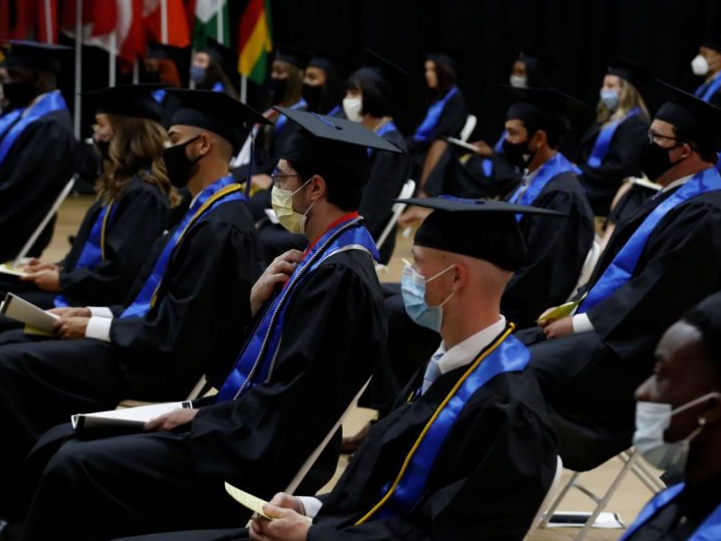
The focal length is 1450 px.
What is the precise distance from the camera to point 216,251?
16.1 ft

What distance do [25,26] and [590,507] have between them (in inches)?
387

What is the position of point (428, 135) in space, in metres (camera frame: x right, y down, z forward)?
(0.58, -1.15, 12.37)

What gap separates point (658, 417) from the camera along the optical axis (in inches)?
93.2

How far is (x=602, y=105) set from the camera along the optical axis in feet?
38.3

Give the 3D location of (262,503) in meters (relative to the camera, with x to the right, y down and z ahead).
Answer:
(-0.22, 0.53, 3.31)

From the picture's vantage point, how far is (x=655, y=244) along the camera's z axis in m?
5.24

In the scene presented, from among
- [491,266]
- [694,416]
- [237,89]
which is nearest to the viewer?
[694,416]

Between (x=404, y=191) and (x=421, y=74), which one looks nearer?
(x=404, y=191)

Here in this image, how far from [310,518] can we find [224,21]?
1166 centimetres

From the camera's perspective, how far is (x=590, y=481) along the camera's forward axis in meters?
6.30

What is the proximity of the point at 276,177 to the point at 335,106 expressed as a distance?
8208 millimetres

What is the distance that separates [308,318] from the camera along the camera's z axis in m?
3.90

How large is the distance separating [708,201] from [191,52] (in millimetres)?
10592

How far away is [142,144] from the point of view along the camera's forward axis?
20.2 ft

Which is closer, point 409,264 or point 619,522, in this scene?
point 409,264

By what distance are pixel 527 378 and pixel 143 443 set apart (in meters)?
1.41

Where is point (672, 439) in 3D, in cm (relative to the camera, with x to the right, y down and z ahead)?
(51, 28, 236)

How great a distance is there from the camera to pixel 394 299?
643 centimetres

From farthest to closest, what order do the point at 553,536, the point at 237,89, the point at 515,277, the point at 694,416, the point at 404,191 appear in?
the point at 237,89 → the point at 404,191 → the point at 515,277 → the point at 553,536 → the point at 694,416

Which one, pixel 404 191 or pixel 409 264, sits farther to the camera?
pixel 404 191

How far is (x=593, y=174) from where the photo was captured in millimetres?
11190

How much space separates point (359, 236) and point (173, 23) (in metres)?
10.5
